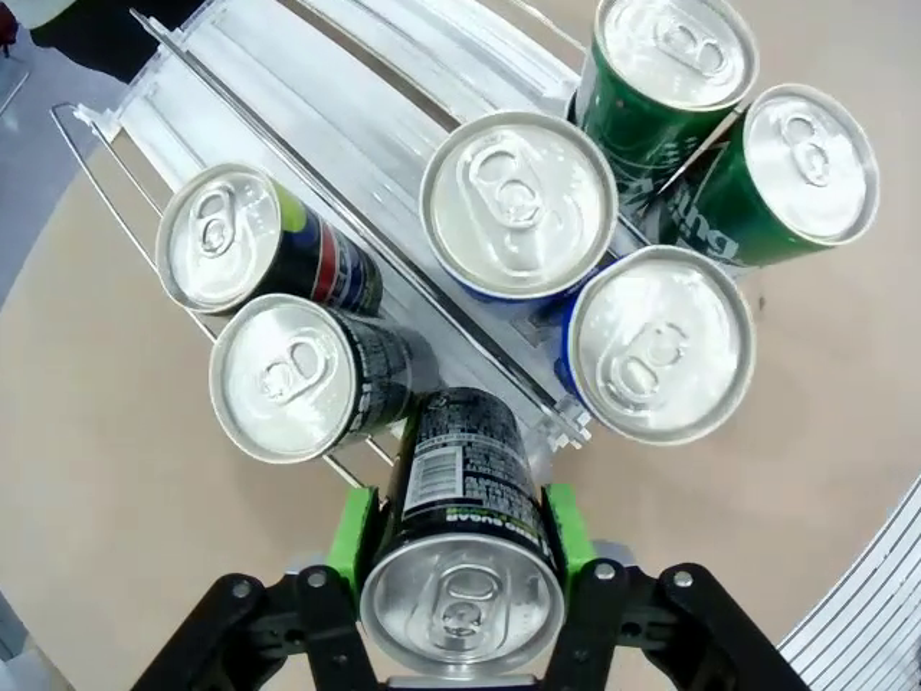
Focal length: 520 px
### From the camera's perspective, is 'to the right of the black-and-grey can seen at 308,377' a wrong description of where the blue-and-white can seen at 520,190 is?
no

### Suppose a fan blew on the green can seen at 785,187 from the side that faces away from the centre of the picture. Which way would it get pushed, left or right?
left

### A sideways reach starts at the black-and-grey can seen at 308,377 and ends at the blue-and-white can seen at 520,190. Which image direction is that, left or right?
right

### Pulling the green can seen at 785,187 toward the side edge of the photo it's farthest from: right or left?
left

